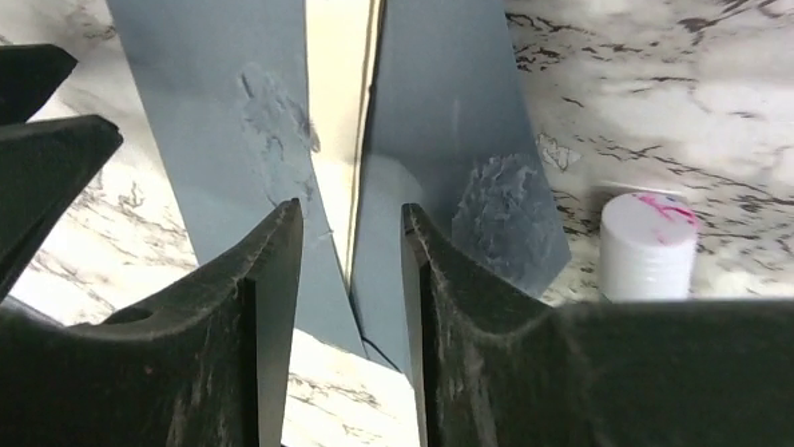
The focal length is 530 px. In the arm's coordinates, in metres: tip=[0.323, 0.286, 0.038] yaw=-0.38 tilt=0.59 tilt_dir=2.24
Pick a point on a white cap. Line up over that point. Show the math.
White cap: pixel (650, 230)
Where the gripper would land: (382, 179)
Offset right in the picture ≈ 0.073 m
Offset up in the picture ≈ 0.019 m (measured parallel to the ground, though from here the point appears below the landing spot)
Picture right, in the arm's axes = (cos(yaw), sin(yaw)) = (cos(-0.38), sin(-0.38)) = (0.929, -0.371)
Picture up, in the arm's axes = (-sin(yaw), cos(yaw)) = (0.371, 0.929)
Move = offset right · picture right + offset up · picture up = 0.073 · (0.929, -0.371) + 0.019 · (0.371, 0.929) = (0.075, -0.009) m
Goal = tip + move = (0.323, 0.286) + (0.075, -0.009) = (0.398, 0.277) m
Length of the move = √(0.075² + (-0.009)²) = 0.076 m
Lined up before the move (within 0.02 m)? 0.076 ≥ 0.02, so no
